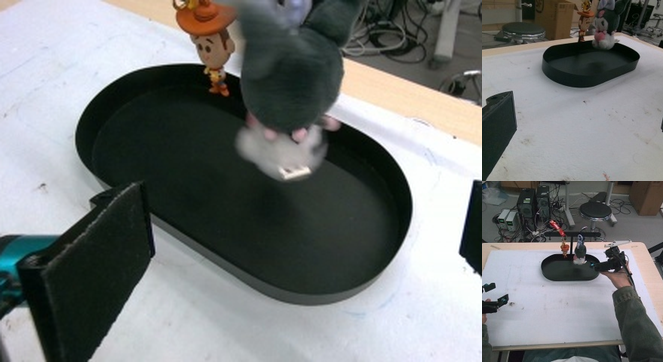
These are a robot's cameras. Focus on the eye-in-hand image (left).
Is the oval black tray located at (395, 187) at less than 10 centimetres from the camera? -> nope
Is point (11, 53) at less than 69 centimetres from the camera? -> yep
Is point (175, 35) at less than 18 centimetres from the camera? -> nope
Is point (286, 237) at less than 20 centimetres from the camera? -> nope
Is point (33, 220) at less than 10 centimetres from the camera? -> nope
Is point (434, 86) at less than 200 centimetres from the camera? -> yep
